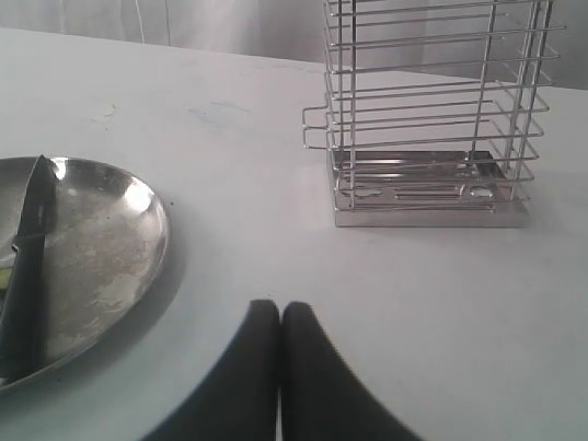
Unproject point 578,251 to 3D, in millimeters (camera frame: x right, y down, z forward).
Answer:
(211, 22, 413)

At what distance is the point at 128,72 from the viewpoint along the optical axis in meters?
0.737

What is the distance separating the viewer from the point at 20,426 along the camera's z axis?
290mm

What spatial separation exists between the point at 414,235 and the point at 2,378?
297 mm

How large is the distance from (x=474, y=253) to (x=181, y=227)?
0.753ft

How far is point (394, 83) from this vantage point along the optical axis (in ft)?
2.302

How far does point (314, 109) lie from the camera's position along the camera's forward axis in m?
0.630

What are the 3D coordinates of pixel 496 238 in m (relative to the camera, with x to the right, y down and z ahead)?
(0.157, 0.013, 0.426)

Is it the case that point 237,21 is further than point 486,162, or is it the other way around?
point 237,21

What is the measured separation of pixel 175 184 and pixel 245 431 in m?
0.440

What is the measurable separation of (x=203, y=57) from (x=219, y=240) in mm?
454

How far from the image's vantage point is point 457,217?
44.4 cm

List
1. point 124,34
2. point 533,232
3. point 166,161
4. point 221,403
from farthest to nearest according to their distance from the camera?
point 124,34 > point 166,161 > point 533,232 > point 221,403

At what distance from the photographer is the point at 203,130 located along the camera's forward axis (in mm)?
588

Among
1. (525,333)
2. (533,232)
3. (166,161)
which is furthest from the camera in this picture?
(166,161)

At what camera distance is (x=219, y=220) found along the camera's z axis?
448mm

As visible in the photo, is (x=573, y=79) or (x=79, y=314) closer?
(x=79, y=314)

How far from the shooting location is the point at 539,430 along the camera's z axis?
29.1 cm

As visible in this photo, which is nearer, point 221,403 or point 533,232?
point 221,403

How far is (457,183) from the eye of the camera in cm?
48.0

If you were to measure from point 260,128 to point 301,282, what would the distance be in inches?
10.12

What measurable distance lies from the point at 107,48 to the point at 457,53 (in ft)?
1.730

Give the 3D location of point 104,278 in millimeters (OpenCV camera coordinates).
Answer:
(-134, 41, 382)
